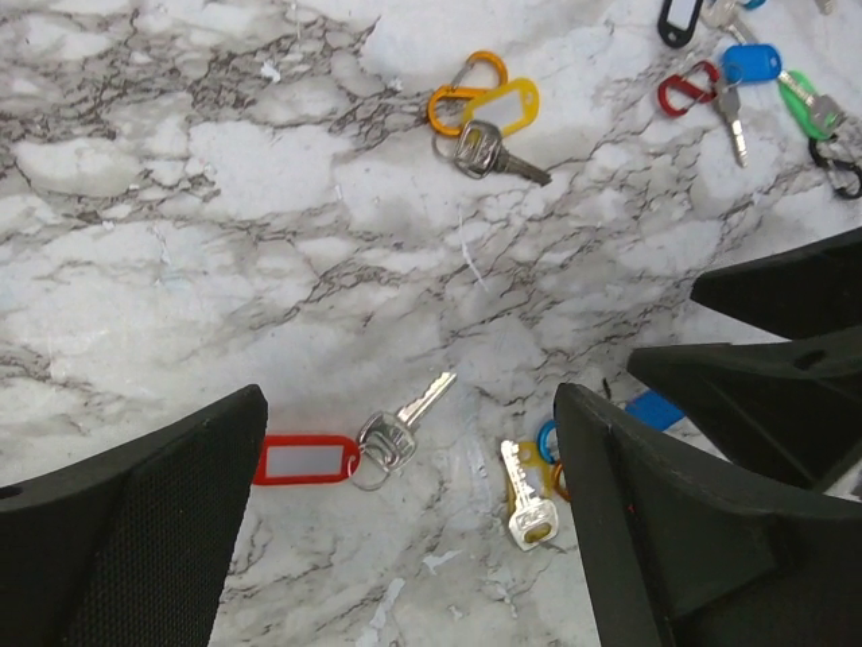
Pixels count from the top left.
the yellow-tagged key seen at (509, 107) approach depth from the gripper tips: 16.7 cm
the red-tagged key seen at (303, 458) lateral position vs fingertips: 4.6 cm to the left
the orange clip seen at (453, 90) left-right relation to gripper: Right
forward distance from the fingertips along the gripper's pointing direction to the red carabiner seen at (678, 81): 21.2 cm
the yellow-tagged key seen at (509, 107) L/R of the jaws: Right
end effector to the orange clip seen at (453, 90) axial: 16.2 cm
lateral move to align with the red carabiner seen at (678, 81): 14.5 cm to the right
